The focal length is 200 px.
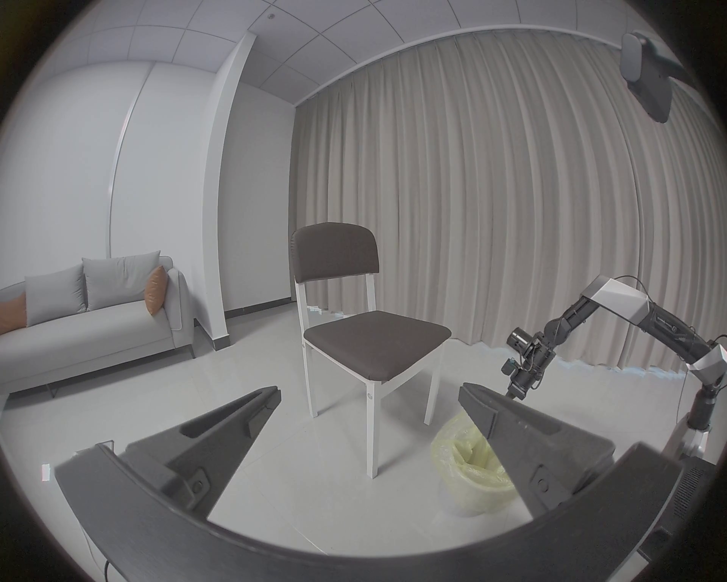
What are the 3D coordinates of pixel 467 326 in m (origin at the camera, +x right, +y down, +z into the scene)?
(0.799, 0.256, 1.400)

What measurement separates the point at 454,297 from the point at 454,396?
79.1cm

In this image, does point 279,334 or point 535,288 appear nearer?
point 535,288

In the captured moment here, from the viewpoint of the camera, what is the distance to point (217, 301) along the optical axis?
123.4cm

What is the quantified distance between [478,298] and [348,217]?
1393 millimetres

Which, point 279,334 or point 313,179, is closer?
point 279,334

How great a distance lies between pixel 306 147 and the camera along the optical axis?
209.5cm

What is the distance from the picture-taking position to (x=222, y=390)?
0.851m

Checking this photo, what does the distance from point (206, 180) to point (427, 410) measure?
1.895 m

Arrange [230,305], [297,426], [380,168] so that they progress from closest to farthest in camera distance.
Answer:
[297,426], [380,168], [230,305]

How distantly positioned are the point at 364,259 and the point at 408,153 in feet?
4.216

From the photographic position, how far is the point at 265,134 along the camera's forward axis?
1897 mm

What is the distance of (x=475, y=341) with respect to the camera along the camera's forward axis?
4.627 ft

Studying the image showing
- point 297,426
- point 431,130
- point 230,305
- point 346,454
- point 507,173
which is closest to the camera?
point 346,454

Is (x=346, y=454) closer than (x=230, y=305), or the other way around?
(x=346, y=454)

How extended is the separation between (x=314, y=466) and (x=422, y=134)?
2.209 metres

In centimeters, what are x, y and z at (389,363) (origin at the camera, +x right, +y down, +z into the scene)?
(5.8, 16.4, 43.7)

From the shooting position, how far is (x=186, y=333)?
40.36 inches

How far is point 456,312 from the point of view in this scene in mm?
1468

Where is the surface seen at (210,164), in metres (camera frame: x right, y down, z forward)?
(-1.106, -0.924, 1.022)

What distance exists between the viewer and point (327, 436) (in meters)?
0.664

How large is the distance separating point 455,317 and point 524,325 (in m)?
0.522

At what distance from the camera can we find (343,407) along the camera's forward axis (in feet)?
2.734
